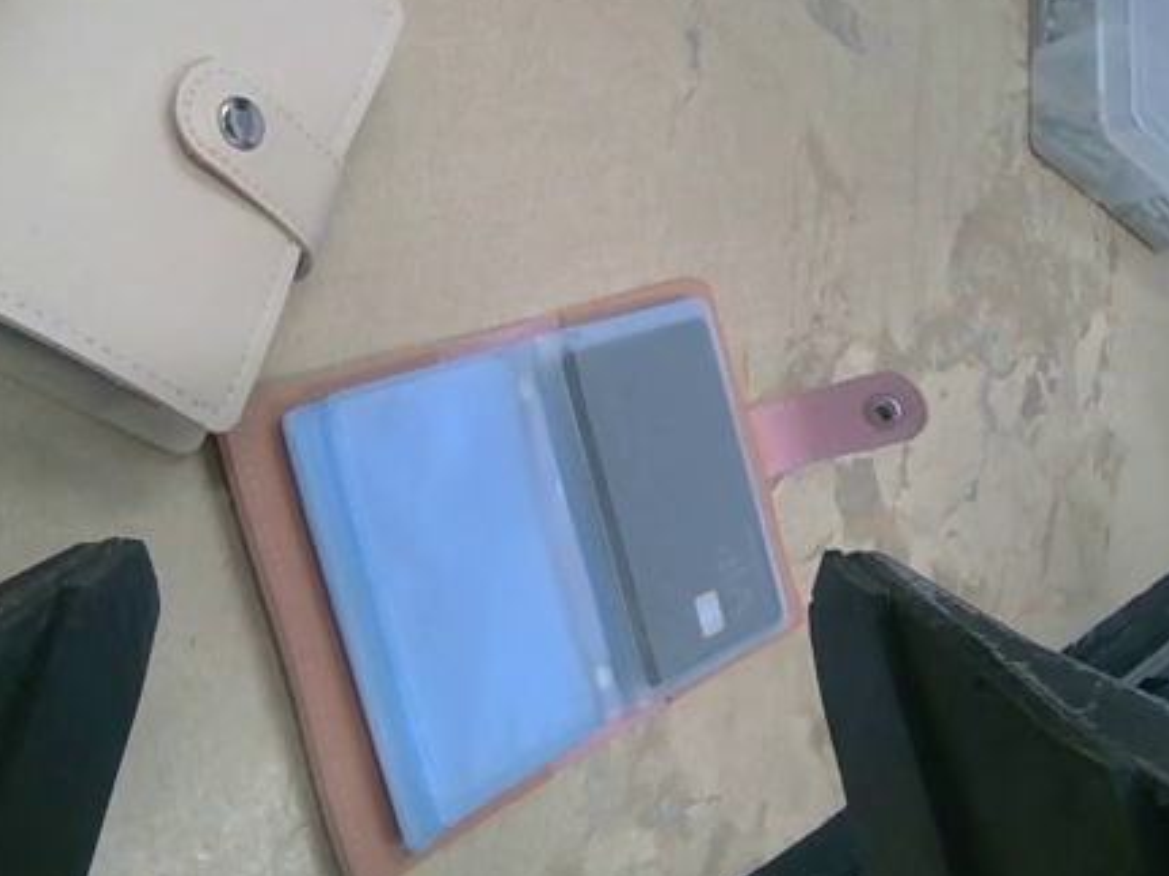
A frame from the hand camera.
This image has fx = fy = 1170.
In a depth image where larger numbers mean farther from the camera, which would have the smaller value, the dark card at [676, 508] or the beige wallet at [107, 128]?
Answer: the beige wallet
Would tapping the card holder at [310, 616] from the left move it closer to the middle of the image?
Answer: yes
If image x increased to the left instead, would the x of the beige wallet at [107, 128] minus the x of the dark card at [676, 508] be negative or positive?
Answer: positive
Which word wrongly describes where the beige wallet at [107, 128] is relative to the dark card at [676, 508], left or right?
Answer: right
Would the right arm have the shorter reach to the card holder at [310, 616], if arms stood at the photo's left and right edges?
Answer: no
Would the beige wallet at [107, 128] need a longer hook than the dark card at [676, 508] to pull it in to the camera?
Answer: no
